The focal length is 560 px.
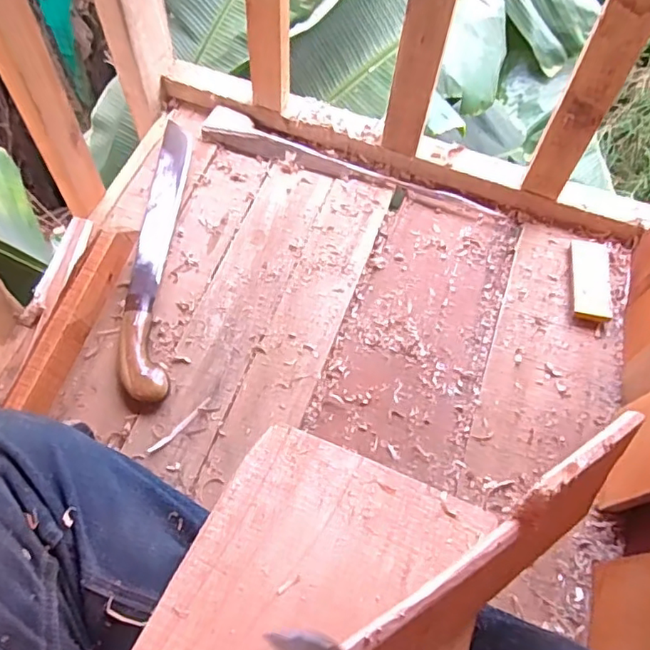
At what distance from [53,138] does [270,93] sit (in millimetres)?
293

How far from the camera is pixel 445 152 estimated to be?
790 mm

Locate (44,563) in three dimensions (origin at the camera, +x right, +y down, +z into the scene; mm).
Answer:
(-178, 151, 357)

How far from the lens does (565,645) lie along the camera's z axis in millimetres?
397

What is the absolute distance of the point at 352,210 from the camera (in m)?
0.783

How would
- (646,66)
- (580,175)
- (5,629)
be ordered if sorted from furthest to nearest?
1. (646,66)
2. (580,175)
3. (5,629)

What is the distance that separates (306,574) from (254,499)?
0.067m

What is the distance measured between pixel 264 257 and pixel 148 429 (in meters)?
0.262

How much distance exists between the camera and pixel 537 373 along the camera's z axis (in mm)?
677

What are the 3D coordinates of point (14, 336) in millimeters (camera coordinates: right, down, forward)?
(-372, 13, 673)

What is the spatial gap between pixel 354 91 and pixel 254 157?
78.7 cm

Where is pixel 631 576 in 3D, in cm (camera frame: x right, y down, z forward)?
(28.1, 23.2, 51.7)

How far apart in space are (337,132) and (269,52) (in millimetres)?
141

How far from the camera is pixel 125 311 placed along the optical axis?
2.264ft

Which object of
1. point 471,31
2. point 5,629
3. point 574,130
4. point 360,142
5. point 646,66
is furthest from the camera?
point 646,66

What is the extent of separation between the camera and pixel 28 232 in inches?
47.36

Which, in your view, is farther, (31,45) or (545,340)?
(545,340)

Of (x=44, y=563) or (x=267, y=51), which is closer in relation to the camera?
(x=44, y=563)

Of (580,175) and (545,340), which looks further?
(580,175)

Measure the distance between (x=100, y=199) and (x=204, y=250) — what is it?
0.561 feet

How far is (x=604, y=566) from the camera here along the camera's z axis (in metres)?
0.567

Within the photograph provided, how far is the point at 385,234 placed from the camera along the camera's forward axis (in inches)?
30.28

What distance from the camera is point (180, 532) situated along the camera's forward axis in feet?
1.398
